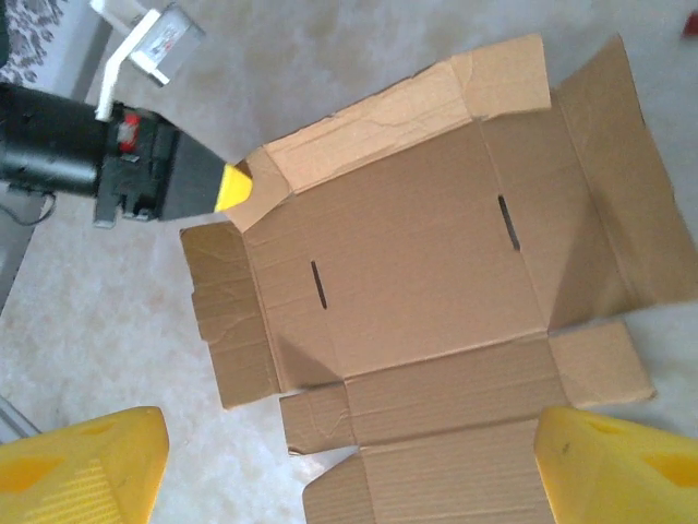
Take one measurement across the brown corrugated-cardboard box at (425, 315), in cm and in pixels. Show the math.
True size ≈ 33.6 cm
Edges: (219, 390), (683, 224)
Size in the image = √((683 − 219)² + (390 − 224)²) = 493 px
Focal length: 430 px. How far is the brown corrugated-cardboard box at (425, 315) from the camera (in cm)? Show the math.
Depth = focal length × true size / size in the image = 430 × 33.6 / 493 = 29.3 cm
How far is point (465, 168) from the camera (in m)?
0.31
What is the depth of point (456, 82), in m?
0.30
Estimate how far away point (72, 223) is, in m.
0.53
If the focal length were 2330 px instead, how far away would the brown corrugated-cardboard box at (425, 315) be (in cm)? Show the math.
Depth = focal length × true size / size in the image = 2330 × 33.6 / 493 = 158.8 cm
